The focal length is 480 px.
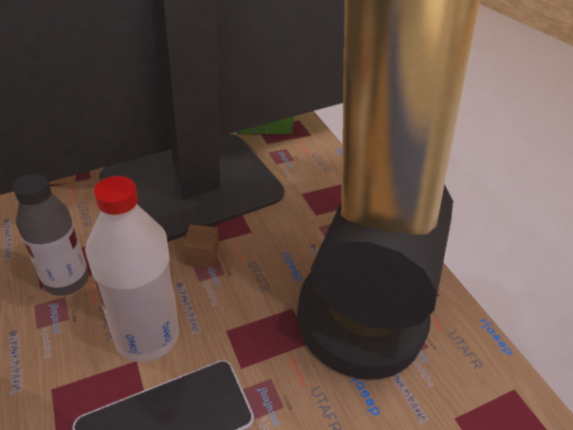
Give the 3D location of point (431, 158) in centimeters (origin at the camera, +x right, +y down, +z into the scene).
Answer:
(10.3, -4.0, 33.7)

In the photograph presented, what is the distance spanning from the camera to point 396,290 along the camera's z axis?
39.3 centimetres

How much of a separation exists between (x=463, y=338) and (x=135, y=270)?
36.0 centimetres

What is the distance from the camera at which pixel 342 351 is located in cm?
46.5

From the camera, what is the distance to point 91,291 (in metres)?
0.533

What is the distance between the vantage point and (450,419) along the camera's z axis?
461mm

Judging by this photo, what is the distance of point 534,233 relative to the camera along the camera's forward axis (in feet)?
5.773

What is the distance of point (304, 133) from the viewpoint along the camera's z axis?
31.01 inches

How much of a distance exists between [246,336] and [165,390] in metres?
0.098

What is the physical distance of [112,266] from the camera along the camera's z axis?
379mm

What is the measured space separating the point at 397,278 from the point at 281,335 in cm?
17.9

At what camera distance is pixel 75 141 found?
530 mm

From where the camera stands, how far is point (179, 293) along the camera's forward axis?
54.0cm

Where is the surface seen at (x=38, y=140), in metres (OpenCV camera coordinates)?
(-0.262, -0.078, 0.507)

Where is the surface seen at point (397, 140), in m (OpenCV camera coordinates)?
(0.076, -0.051, 0.322)
